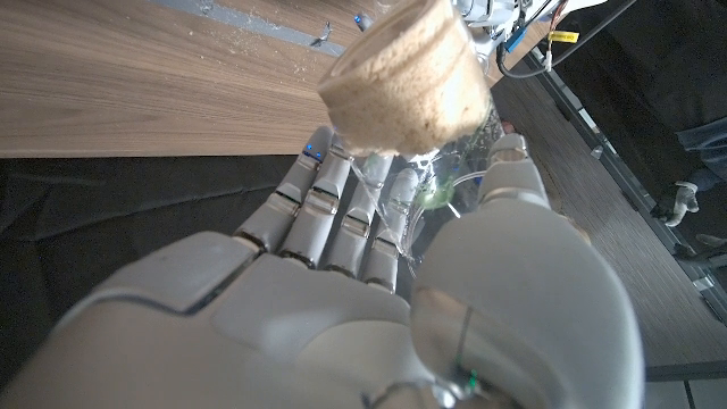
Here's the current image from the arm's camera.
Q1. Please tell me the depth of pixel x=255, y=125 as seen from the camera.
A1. 0.501 meters

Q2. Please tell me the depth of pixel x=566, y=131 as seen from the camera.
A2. 1.198 meters

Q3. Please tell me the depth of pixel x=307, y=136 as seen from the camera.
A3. 0.611 meters

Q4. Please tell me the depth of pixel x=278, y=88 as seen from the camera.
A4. 0.455 meters

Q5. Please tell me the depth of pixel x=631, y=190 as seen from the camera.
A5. 1.112 meters

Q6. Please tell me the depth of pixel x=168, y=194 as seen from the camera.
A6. 0.445 meters

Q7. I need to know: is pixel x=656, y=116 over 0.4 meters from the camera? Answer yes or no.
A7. yes

